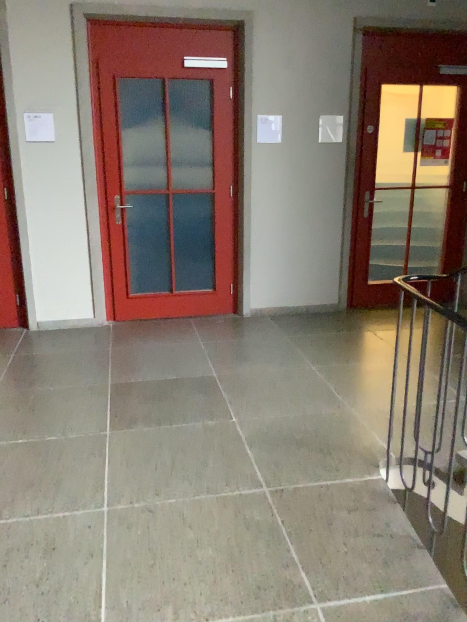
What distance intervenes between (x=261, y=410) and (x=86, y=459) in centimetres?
103

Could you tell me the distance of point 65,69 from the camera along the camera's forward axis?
4305 millimetres

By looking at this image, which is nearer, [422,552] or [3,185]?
[422,552]

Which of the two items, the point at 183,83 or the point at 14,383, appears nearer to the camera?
the point at 14,383

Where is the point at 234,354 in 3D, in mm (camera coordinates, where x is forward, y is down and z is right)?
(4134, 318, 5)

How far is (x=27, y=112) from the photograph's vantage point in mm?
4314

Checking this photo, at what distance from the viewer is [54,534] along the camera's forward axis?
2186 mm

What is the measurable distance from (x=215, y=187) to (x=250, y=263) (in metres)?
0.71

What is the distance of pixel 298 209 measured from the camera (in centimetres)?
493

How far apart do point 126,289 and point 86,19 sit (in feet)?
6.95

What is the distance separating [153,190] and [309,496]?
121 inches

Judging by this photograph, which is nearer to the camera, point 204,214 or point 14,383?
point 14,383

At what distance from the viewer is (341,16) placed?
15.2ft

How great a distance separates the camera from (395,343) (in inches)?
103

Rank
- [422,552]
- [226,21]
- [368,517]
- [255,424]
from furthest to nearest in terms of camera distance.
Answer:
1. [226,21]
2. [255,424]
3. [368,517]
4. [422,552]

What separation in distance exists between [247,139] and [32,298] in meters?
2.21

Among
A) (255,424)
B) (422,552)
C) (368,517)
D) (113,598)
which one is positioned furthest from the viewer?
(255,424)

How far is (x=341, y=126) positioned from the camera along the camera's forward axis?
4807 millimetres

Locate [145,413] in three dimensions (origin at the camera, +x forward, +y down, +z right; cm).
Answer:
(322, 58, -50)

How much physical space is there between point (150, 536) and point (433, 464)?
124 cm

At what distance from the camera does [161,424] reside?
10.1 ft

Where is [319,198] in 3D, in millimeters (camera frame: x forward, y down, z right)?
(4951, -987, 761)

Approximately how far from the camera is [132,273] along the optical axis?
15.9 ft
